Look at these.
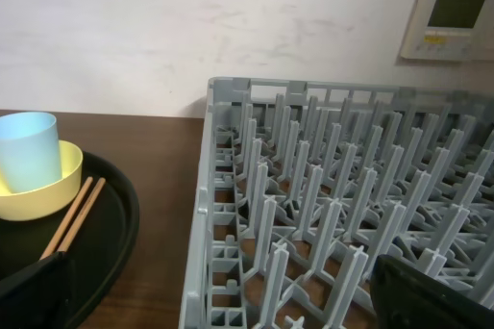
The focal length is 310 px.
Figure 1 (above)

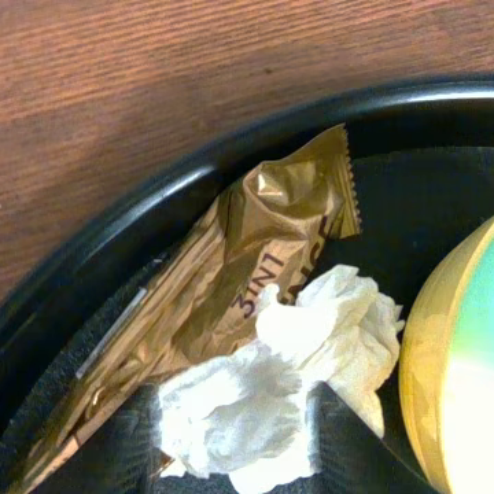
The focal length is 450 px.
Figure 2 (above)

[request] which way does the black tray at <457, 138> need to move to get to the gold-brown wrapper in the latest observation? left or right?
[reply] Left.
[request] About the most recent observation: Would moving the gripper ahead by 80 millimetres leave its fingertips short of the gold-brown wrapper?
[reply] No.
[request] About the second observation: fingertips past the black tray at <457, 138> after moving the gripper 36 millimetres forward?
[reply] No.
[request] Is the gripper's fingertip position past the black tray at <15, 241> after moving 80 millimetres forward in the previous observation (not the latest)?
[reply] No.
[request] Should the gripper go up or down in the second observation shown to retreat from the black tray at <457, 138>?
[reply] Down.
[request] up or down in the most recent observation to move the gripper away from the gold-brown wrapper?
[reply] Down.
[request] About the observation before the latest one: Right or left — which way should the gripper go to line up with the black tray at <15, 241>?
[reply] Left.
